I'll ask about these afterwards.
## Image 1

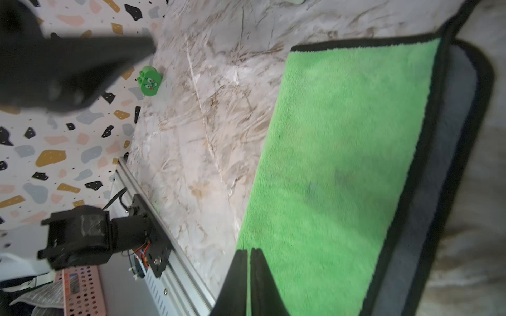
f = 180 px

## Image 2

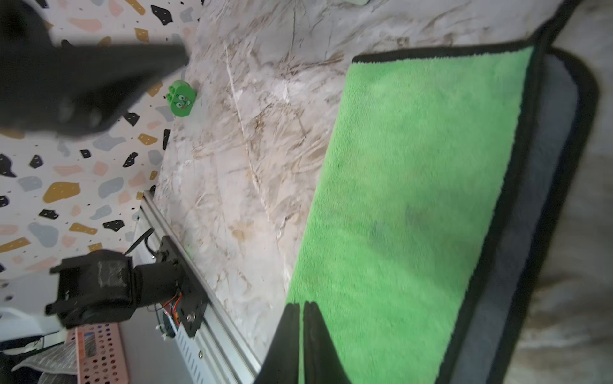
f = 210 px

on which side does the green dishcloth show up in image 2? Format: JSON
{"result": "right"}
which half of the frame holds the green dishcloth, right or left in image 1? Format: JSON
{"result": "right"}
